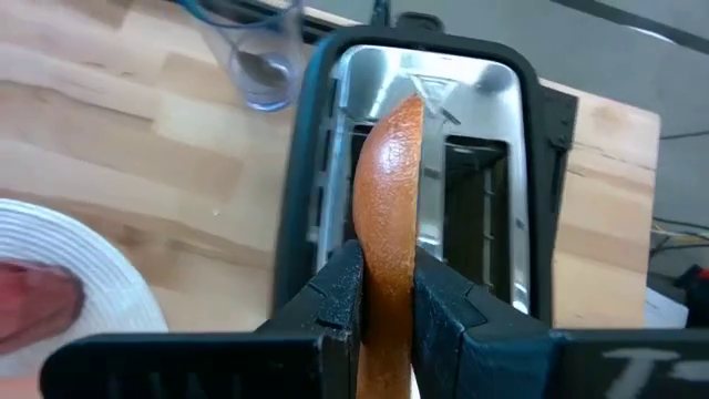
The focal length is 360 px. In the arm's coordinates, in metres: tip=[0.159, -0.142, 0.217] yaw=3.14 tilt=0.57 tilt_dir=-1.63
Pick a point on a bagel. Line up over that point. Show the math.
Bagel: at (393, 210)
Where the gripper would land: (387, 263)
Offset right in the picture ~ -0.001 m
Offset up in the picture ~ 0.013 m
Picture right, in the arm's axes = (cos(yaw), sin(yaw)) = (cos(3.14), sin(3.14)) = (-1.000, 0.002)
Picture up, in the arm's axes = (-sin(yaw), cos(yaw)) = (-0.002, -1.000)
Move = offset right * picture right + offset up * picture up = -0.001 * (-1.000, 0.002) + 0.013 * (-0.002, -1.000) = (0.001, -0.013) m
Goal = tip + move = (0.159, -0.142) + (0.001, -0.013) = (0.160, -0.155) m
Length of the move = sqrt(0.001**2 + (-0.013)**2) = 0.013 m
Lined up to begin with (within 0.02 m)? 0.013 < 0.02, so yes
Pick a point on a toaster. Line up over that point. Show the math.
Toaster: at (321, 144)
Where the gripper would land: (387, 263)
Offset right in the picture ~ -0.024 m
Offset up in the picture ~ 0.057 m
Picture right, in the arm's axes = (cos(yaw), sin(yaw)) = (cos(3.14), sin(3.14)) = (-1.000, 0.002)
Picture up, in the arm's axes = (-sin(yaw), cos(yaw)) = (-0.002, -1.000)
Move = offset right * picture right + offset up * picture up = -0.024 * (-1.000, 0.002) + 0.057 * (-0.002, -1.000) = (0.024, -0.057) m
Goal = tip + move = (0.159, -0.142) + (0.024, -0.057) = (0.183, -0.199) m
Length of the move = sqrt(0.024**2 + (-0.057)**2) = 0.062 m
Lined up to begin with (within 0.02 m)? 0.062 >= 0.02, so no
